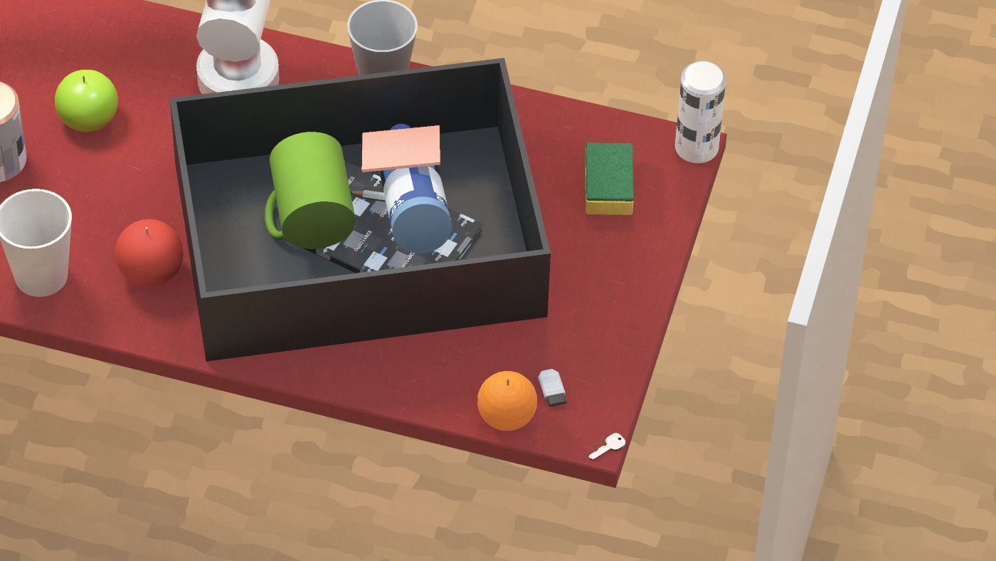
* **direct distance the mug at <310, 191>–the tile at <400, 149> (centimetres):** 12
* **the mug at <310, 191> distance to camera (centimetres):** 399
* **the cup at <36, 240> distance from viewpoint (centimetres):** 404
* **pixel <849, 441>-the tile at <400, 149> closer to camera:** tile at <400, 149>
* **d_depth(pixel <952, 18>, pixel <223, 96>) (centimetres):** 108
